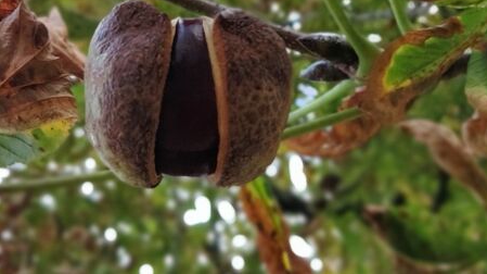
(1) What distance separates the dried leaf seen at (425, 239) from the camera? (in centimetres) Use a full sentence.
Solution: The distance between the lens and the dried leaf seen at (425, 239) is 64.8 centimetres.
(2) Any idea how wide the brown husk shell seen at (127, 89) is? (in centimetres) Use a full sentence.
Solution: For the brown husk shell seen at (127, 89), the width is 2.0 centimetres.
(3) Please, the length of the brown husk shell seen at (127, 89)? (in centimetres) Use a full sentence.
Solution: The estimated length of the brown husk shell seen at (127, 89) is 4.9 centimetres.
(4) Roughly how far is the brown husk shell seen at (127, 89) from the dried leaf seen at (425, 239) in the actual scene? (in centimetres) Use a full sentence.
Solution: distance from the brown husk shell seen at (127, 89) to the dried leaf seen at (425, 239) is roughly 30.2 centimetres
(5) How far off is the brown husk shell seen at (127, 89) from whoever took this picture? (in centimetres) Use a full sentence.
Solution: The distance from the camera to the brown husk shell seen at (127, 89) is 37.5 centimetres.
